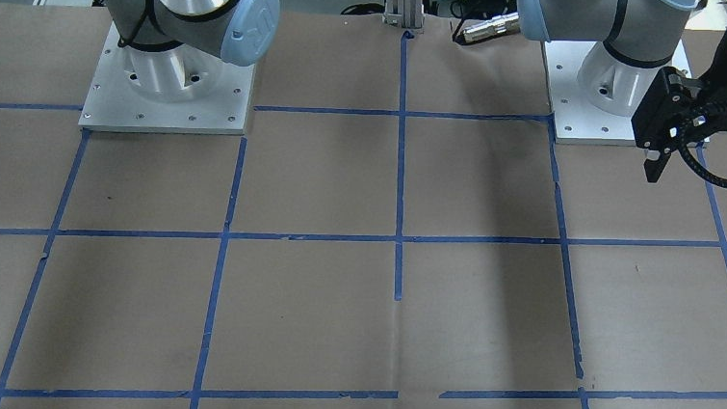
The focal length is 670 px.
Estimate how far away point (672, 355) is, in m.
0.899
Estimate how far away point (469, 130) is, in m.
1.086
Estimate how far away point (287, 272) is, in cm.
93.6
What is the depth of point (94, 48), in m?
1.135
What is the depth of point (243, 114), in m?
1.064
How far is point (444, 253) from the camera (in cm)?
95.6
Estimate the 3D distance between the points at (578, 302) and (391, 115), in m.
0.436
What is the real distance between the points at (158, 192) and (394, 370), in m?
0.454
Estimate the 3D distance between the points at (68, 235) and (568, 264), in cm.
71.0
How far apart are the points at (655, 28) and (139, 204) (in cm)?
79.1
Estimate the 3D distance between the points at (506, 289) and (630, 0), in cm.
43.9
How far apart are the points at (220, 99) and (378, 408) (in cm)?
58.3
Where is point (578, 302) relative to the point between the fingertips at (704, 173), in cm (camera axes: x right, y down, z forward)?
-3.7, 11.4, 36.6
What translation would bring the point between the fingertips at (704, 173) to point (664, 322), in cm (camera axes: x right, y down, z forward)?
7.9, 14.1, 35.3
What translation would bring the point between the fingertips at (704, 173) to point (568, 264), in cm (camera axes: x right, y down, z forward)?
-4.7, 6.0, 39.0
